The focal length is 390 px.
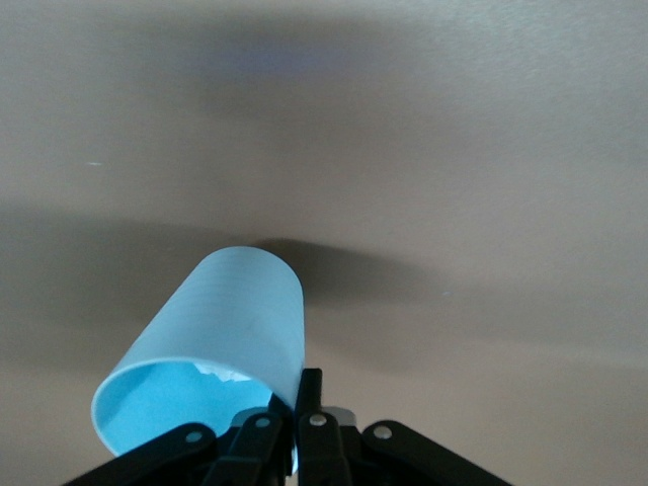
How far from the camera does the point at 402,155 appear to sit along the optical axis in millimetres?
170

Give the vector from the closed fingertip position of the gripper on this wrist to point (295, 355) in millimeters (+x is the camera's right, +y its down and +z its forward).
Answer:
(-1, -17, -12)

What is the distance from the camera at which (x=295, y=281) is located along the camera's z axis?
0.197 m

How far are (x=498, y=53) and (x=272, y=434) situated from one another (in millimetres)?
154

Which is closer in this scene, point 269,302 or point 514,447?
point 269,302

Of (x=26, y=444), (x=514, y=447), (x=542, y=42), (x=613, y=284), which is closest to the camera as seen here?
(x=542, y=42)

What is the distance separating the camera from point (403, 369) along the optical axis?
23.0cm

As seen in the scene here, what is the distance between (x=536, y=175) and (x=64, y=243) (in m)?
0.240

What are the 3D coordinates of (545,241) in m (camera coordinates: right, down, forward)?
(0.102, -0.001, 0.182)

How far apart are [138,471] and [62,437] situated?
11.04 inches

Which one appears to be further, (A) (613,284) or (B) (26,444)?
(B) (26,444)

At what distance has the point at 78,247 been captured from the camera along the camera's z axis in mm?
213

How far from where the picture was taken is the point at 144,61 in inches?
6.40

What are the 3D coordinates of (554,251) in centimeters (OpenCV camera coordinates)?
(10.7, 0.3, 18.3)

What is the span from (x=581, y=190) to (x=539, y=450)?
7.05 inches

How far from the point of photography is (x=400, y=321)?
0.700 ft

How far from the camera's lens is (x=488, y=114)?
15.8 cm

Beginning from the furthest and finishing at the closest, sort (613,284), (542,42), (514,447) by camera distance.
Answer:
(514,447), (613,284), (542,42)

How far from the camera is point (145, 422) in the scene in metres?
0.155

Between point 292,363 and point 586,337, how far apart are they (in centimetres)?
16.2

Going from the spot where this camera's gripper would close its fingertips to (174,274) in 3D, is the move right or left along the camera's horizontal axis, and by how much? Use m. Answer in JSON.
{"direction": "left", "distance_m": 0.073}

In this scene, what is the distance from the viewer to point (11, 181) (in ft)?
0.648

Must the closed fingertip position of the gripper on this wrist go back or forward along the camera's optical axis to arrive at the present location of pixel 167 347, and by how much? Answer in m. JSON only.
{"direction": "back", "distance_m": 0.038}

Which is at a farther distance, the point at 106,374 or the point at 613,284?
the point at 106,374

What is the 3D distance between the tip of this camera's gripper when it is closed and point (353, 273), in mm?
64

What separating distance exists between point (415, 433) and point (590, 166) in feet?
0.436

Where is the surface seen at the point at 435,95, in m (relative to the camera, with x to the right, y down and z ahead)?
(0.044, -0.060, 0.157)
